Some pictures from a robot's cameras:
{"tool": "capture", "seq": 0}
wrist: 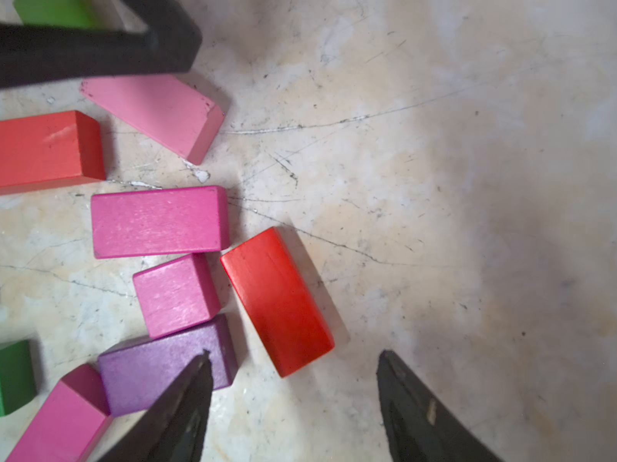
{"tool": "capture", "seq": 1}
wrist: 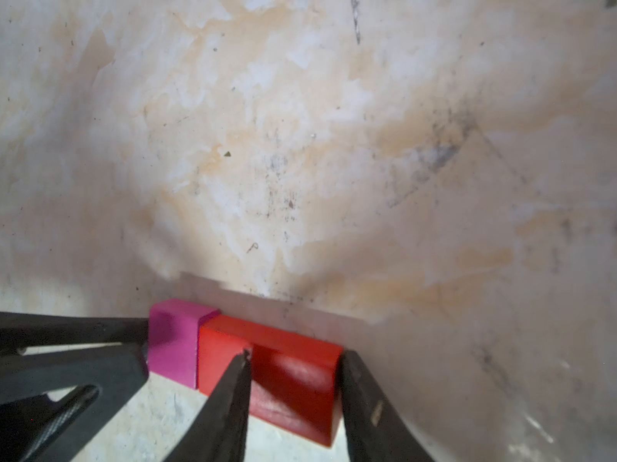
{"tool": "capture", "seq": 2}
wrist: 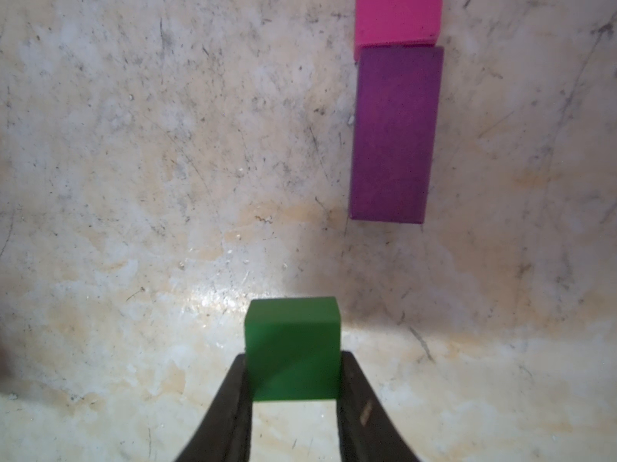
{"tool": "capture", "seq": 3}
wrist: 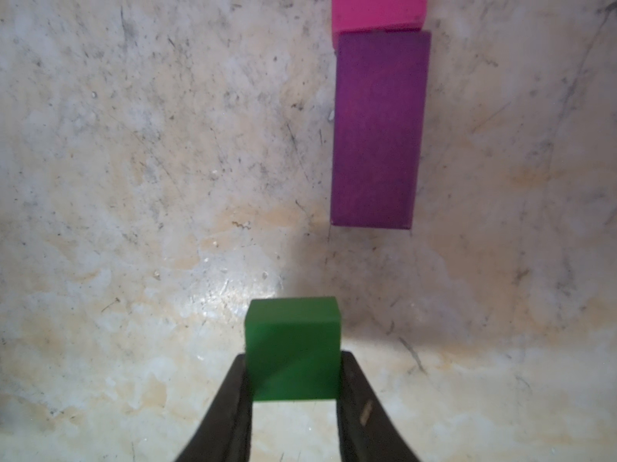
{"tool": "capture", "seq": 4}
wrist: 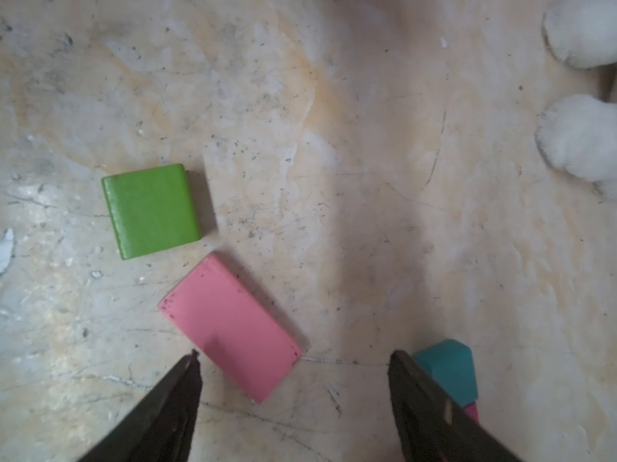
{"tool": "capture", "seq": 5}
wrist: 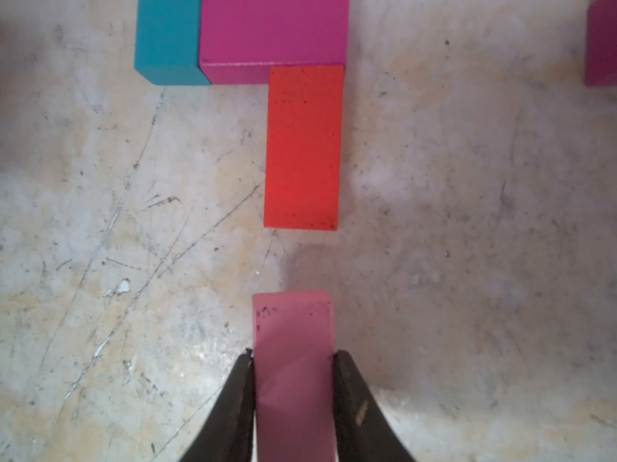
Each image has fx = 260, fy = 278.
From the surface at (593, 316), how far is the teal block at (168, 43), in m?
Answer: About 0.202 metres apart.
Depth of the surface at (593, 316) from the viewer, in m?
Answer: It's roughly 0.112 metres from the lens.
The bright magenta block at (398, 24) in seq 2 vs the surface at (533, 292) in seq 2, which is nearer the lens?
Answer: The bright magenta block at (398, 24) in seq 2 is closer to the camera.
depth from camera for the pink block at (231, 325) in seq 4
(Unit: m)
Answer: 0.108 metres, roughly.
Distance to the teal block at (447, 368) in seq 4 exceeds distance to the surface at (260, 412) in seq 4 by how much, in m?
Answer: Roughly 0.023 metres farther from the camera.
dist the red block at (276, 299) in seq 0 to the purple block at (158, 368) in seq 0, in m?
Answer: About 0.064 metres.
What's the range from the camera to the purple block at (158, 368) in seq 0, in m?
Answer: Depth: 0.118 metres.
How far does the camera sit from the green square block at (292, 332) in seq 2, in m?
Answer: Its depth is about 0.083 metres.
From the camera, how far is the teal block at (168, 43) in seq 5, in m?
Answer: That's 0.104 metres.
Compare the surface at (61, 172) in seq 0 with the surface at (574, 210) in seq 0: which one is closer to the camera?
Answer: It looks like the surface at (61, 172) in seq 0 is nearer.
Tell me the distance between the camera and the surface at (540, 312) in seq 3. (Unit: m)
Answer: 0.113 metres, roughly.
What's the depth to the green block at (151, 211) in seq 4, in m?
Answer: Looks like 0.098 metres.
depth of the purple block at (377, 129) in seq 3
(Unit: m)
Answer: Maybe 0.090 metres.
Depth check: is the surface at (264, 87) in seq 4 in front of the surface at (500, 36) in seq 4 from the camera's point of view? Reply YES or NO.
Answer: YES.
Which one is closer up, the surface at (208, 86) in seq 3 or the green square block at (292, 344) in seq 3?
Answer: I'd say the green square block at (292, 344) in seq 3.
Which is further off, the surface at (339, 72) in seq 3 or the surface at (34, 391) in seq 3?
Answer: The surface at (34, 391) in seq 3 is the farther one.
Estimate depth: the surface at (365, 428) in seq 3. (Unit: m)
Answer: Close to 0.064 metres.
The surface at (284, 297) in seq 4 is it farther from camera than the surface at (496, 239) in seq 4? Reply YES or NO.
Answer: NO.
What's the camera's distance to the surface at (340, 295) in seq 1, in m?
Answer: 0.102 metres from the camera.
